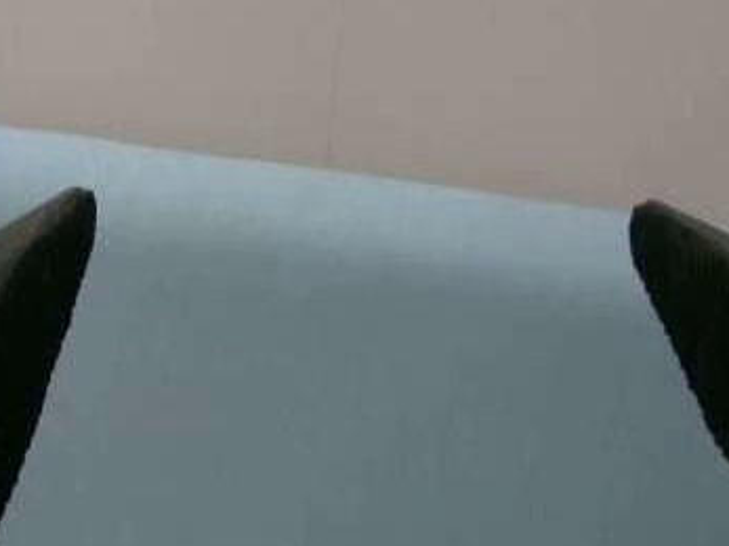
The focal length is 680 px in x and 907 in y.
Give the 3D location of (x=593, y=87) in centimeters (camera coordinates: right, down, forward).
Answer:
(21.4, -13.2, 65.4)

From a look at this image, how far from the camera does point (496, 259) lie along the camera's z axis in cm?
57.7

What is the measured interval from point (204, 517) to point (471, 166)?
1.127ft

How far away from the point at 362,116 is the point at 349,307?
161 millimetres

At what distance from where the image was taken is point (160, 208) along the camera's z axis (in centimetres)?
52.8

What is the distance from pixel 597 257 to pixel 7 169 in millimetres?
482

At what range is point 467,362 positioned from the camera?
1.859 feet

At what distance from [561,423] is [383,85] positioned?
0.894ft

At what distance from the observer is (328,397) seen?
557 mm

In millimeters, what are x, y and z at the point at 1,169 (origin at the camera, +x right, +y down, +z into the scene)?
(-277, -59, 492)

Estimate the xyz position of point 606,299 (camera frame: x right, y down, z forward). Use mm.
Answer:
(197, 15, 582)

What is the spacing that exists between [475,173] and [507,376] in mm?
166

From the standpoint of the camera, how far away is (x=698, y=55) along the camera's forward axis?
65.4cm

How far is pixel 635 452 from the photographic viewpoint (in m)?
0.591

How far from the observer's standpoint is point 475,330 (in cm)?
56.6

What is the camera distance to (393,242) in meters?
0.563

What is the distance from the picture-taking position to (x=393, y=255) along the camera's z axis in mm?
560

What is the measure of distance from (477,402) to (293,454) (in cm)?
15.5
